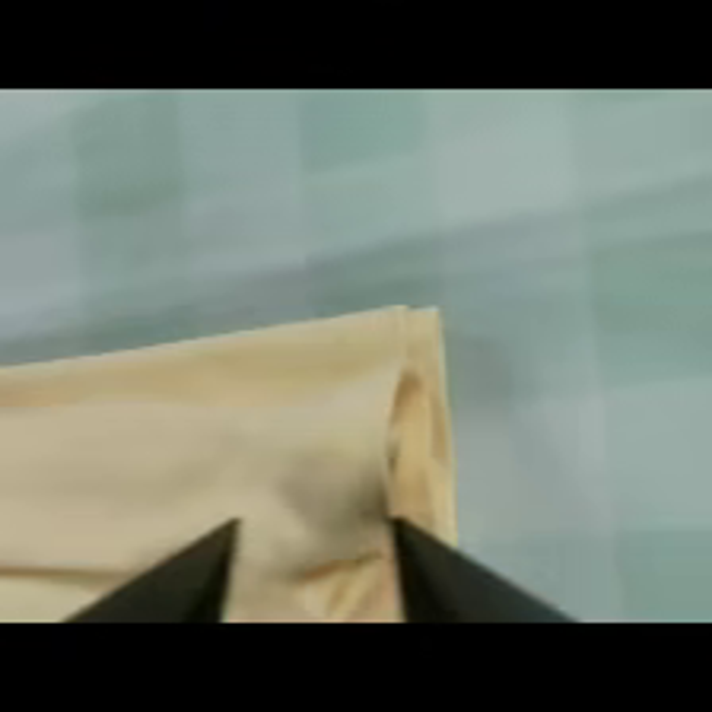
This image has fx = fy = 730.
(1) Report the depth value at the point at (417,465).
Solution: 19.9 cm
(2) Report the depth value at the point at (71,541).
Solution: 22.7 cm
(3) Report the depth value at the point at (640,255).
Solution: 19.3 cm
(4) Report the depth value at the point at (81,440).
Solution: 22.8 cm
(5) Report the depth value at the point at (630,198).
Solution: 19.5 cm
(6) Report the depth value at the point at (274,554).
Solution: 20.8 cm
